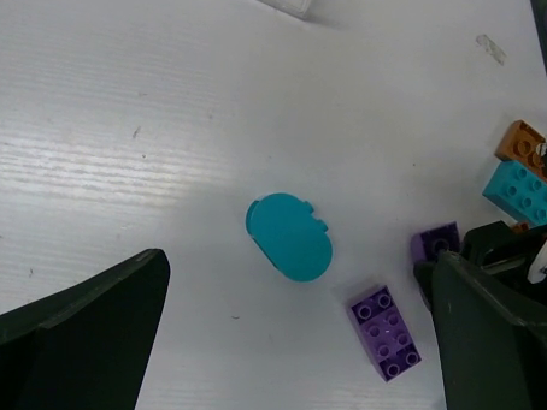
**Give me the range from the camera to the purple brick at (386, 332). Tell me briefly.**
Somewhere near 32.9 cm.

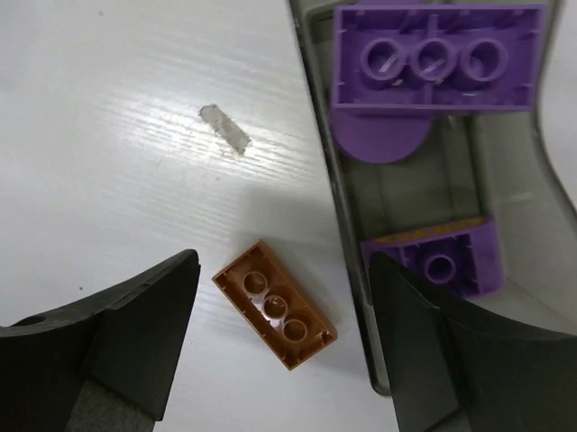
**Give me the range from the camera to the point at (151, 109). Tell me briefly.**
Somewhere near 17.9 cm.

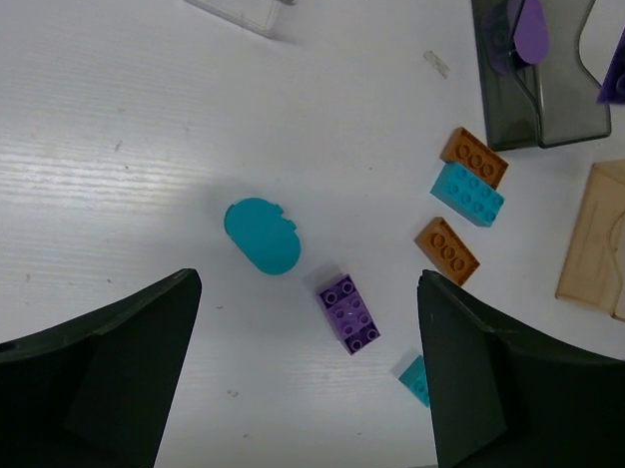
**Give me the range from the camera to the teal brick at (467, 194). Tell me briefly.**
Somewhere near 34.7 cm.

